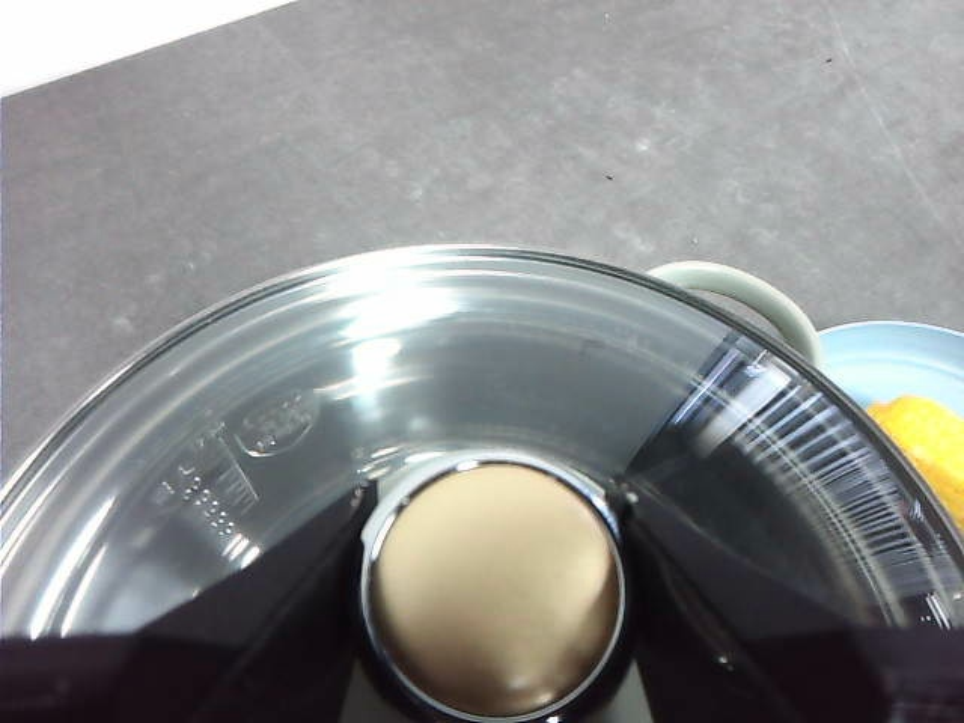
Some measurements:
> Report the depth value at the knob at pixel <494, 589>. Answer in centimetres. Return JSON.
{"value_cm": 9.6}
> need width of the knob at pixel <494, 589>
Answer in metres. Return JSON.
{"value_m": 0.034}
